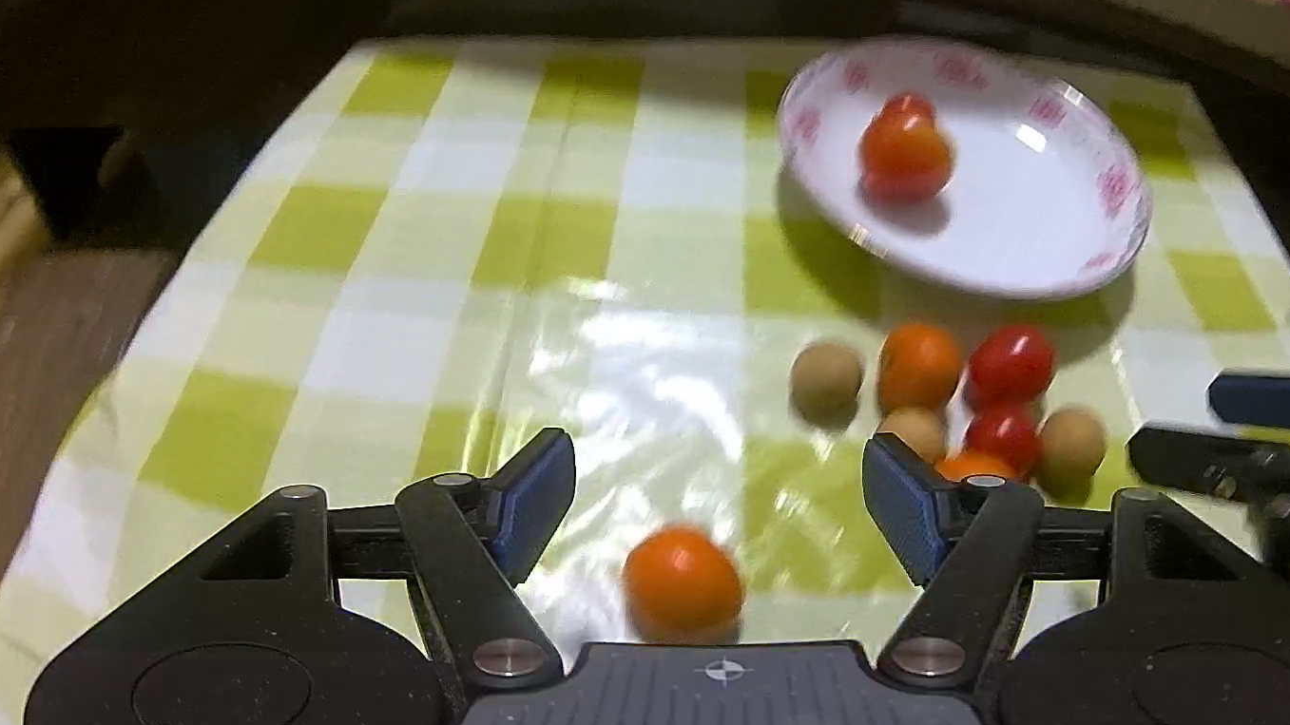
1. Can the hand, opened 2 centimetres, get around the big orange-red tomato at (904, 155)?
no
2. Quick one: depth of the big orange-red tomato at (904, 155) (centimeters)? No need to be exact. Digits only.
30
